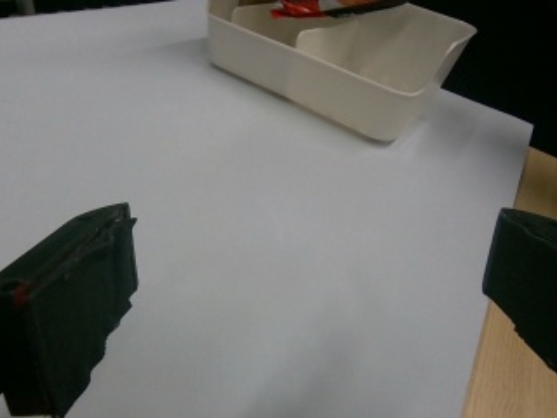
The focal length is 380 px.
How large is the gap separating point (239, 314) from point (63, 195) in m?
0.12

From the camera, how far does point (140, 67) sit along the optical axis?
0.36 metres

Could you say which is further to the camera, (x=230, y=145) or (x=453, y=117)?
(x=453, y=117)

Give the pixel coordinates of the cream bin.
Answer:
(359,74)

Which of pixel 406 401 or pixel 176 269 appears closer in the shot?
pixel 406 401

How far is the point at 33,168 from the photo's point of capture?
225 millimetres

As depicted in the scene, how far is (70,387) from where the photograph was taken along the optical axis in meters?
0.07

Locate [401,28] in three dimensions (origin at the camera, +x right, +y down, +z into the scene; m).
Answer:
(0.127, -0.187, 0.391)

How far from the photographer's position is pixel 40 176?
22.1 centimetres

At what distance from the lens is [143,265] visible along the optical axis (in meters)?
0.19

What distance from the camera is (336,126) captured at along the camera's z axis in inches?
13.68

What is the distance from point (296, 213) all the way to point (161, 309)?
0.11m

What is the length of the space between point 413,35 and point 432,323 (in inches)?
12.15

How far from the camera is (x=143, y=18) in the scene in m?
0.47

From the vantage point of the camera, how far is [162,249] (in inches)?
7.85

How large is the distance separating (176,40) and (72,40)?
0.354 feet

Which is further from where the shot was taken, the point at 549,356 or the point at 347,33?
the point at 347,33

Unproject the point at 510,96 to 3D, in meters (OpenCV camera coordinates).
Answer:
(0.295, -0.143, 0.480)
